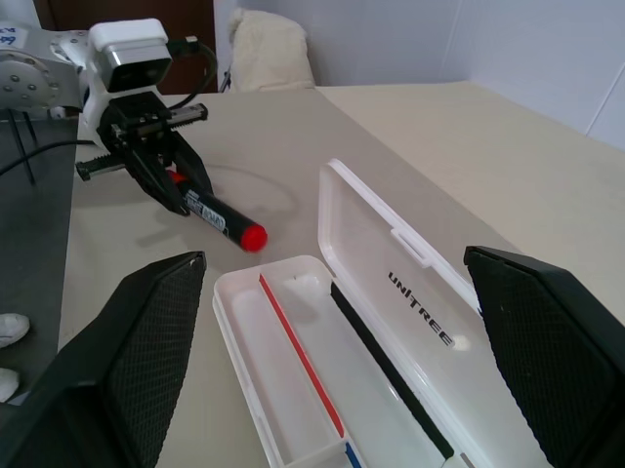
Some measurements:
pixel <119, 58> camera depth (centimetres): 25.7
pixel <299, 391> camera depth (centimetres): 24.5
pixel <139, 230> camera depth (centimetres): 36.9
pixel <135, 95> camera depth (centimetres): 30.0
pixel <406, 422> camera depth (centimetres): 23.0
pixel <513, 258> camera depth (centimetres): 8.4
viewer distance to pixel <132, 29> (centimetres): 26.3
